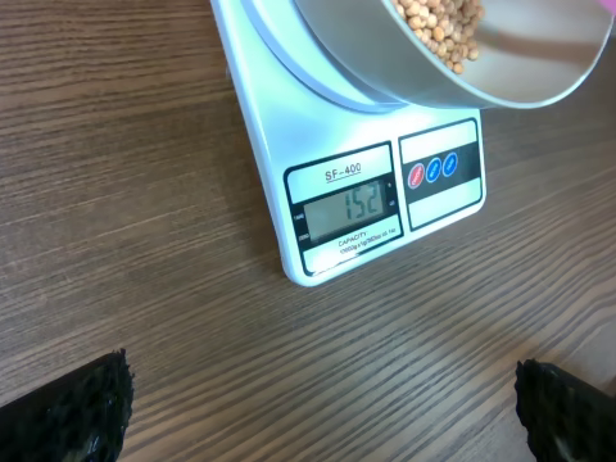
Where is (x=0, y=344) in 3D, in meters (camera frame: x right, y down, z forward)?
(-0.117, 0.043, 0.165)

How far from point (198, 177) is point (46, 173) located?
0.059m

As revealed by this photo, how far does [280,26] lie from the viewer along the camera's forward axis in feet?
0.570

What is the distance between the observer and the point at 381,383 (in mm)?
253

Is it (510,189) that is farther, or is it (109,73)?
(510,189)

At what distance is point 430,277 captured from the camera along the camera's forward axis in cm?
27.0

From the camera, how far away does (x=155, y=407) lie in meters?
0.192

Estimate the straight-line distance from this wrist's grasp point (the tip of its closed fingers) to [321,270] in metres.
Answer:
0.116

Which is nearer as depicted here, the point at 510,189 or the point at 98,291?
the point at 98,291

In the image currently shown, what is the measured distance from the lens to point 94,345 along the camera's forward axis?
0.589 feet

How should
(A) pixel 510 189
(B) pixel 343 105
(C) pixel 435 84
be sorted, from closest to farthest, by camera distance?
(C) pixel 435 84
(B) pixel 343 105
(A) pixel 510 189

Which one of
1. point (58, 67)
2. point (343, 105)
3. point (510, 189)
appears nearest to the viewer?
point (58, 67)

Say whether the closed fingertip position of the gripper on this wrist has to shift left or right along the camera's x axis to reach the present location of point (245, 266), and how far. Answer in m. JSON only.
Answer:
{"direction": "left", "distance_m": 0.036}

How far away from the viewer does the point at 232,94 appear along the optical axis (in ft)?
0.667

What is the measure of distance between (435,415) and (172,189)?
22.3 centimetres

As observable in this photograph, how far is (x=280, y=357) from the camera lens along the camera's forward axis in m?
0.220

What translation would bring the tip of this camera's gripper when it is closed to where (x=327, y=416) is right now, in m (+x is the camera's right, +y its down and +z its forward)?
(0.006, 0.072, 0.141)

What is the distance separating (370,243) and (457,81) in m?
0.110

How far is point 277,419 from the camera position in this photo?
8.70 inches

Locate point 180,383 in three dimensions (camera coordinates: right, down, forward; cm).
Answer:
(-5.9, 7.1, 19.7)

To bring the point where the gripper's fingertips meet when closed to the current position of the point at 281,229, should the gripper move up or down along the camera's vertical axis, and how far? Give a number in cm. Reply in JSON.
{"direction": "up", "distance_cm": 3.5}

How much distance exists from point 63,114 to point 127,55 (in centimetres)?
3.6

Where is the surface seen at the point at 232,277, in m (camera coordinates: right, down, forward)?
(-0.036, 0.023, 0.207)

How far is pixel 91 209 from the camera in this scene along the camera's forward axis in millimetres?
177

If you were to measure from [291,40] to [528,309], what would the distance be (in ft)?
0.901

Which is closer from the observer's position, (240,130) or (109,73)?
(109,73)

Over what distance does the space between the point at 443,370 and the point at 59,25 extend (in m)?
0.281
